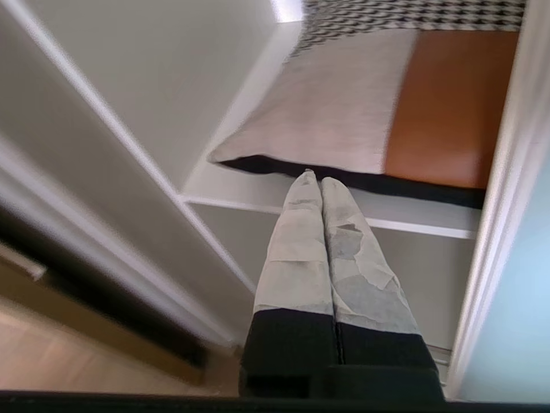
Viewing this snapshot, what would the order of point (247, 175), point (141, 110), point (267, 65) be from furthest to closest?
1. point (267, 65)
2. point (247, 175)
3. point (141, 110)

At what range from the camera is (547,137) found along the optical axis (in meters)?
0.217

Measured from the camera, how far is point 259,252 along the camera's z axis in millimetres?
889

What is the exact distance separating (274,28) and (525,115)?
69.5 cm

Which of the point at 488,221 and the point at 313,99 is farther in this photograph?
the point at 313,99

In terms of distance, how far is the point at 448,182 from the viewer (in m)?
0.368

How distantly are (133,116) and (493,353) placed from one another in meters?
0.607

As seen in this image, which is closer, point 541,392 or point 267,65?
point 541,392

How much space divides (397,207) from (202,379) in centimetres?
77.3

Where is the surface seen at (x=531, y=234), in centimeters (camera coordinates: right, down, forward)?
(20.6, 2.3, 29.0)

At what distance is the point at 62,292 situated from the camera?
0.612 meters

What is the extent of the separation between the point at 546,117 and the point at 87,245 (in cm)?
60.3

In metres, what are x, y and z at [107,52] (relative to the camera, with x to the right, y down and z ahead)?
(-0.207, -0.191, 0.462)

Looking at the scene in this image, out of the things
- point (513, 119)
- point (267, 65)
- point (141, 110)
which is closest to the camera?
point (513, 119)

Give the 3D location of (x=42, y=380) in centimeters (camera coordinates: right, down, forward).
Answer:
(-70.3, 52.7, 112.4)

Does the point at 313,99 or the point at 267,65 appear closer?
the point at 313,99

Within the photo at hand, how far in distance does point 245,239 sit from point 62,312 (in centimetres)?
37.3

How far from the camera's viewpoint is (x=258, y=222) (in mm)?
869

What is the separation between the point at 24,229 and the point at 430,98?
56.5cm

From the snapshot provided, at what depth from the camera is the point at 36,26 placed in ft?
1.264

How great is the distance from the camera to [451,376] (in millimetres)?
687

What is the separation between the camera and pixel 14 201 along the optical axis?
495 millimetres

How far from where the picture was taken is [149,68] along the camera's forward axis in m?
0.525
